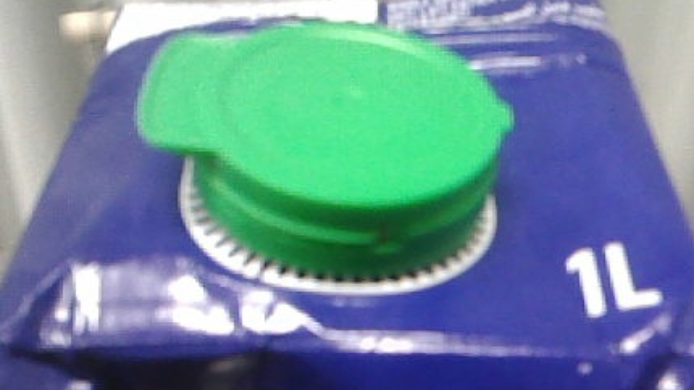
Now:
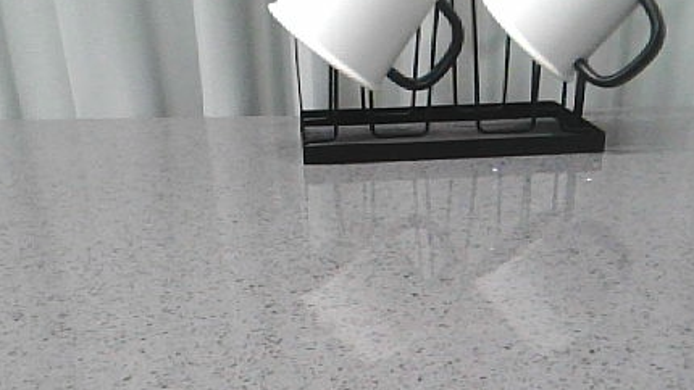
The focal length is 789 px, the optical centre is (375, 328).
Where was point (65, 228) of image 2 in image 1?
out of view
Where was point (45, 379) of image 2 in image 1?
out of view
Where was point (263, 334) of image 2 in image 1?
out of view
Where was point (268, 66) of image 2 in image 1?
hidden
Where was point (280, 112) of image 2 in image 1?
hidden
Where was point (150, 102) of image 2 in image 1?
out of view
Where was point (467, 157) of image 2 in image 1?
hidden
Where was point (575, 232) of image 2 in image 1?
out of view
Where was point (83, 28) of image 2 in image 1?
out of view
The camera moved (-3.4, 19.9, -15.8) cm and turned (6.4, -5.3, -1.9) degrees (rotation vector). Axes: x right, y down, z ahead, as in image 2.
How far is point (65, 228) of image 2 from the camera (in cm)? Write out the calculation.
Same point in image 1: out of view, so can't triangulate
Estimated depth ≈ 46.6 cm
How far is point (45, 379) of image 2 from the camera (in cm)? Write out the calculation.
Same point in image 1: out of view, so can't triangulate
Estimated depth ≈ 30.4 cm
